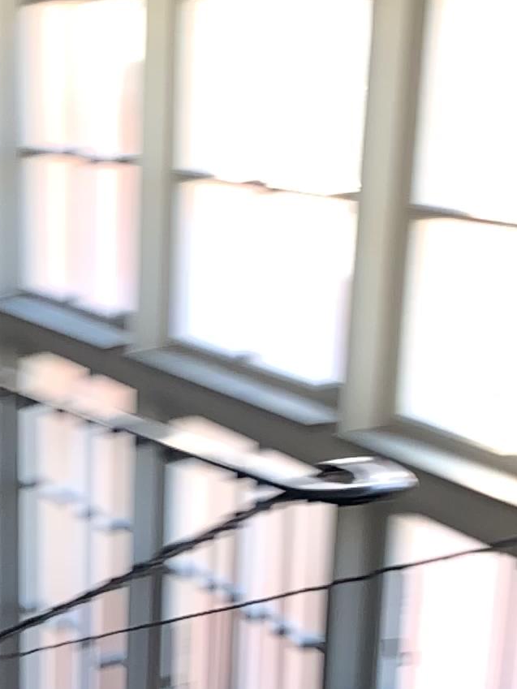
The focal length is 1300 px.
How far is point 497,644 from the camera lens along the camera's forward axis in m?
4.81

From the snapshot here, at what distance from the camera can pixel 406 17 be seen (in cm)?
484

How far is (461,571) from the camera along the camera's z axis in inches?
192

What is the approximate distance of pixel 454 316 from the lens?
191 inches

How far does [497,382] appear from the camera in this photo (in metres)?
4.74
